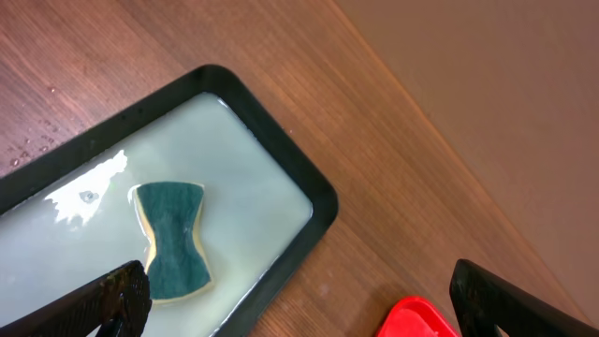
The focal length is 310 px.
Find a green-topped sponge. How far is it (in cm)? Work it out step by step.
Pixel: (167, 200)
Edges: (168, 182), (179, 298)
Apparent size = √((179 - 168)² + (298 - 182)²) = 117 px
True size ≈ 8.7 cm
Depth = focal length × true size / apparent size = 310 × 8.7 / 117 = 23.1 cm
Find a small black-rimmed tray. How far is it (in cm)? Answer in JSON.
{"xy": [197, 135], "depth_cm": 29.0}
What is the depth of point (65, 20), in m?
0.27
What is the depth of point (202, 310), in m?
0.25
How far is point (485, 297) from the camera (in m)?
0.08
